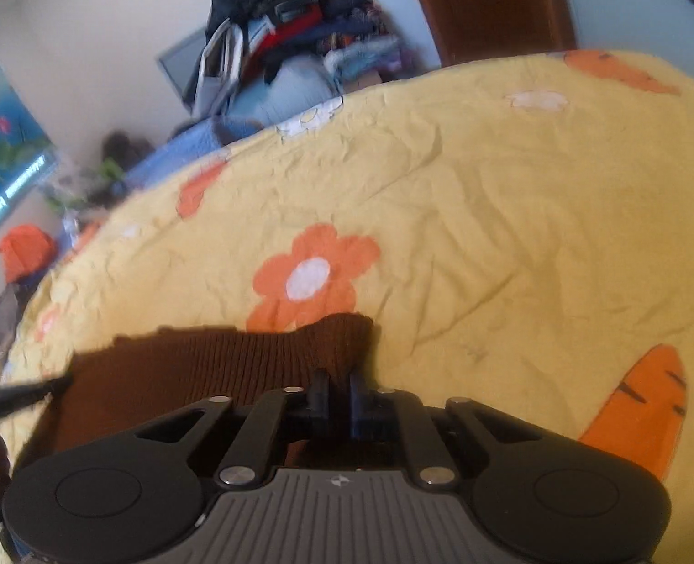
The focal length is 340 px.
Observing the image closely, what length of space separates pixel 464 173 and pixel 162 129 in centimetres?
274.5

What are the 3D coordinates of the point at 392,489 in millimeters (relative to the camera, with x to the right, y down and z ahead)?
(8, 37, 52)

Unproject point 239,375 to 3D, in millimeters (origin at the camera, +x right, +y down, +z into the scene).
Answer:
(-55, 47, 162)

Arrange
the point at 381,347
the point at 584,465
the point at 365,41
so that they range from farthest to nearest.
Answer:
the point at 365,41 > the point at 381,347 > the point at 584,465

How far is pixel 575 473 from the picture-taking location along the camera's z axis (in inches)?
1.92

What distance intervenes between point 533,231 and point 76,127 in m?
3.116

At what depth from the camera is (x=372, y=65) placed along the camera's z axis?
5.030 ft

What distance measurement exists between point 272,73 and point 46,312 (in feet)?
5.049

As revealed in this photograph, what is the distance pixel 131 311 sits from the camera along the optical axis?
0.303 m

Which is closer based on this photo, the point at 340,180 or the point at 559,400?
the point at 559,400

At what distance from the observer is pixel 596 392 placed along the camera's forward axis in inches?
4.11

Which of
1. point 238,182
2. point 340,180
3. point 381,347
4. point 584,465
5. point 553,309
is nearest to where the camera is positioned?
point 584,465

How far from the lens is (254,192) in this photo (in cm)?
34.5

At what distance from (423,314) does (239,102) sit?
1.788 m

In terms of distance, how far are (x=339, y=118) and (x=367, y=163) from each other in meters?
0.148

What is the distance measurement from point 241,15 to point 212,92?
1.451ft

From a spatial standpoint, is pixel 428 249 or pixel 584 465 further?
pixel 428 249

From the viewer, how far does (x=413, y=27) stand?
162.6 centimetres

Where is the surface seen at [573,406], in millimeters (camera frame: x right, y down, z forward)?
(90, 48, 106)

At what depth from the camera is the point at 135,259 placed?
386mm

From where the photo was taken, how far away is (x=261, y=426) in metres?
0.073

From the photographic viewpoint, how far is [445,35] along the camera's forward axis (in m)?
1.622

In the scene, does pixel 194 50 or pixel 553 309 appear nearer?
pixel 553 309
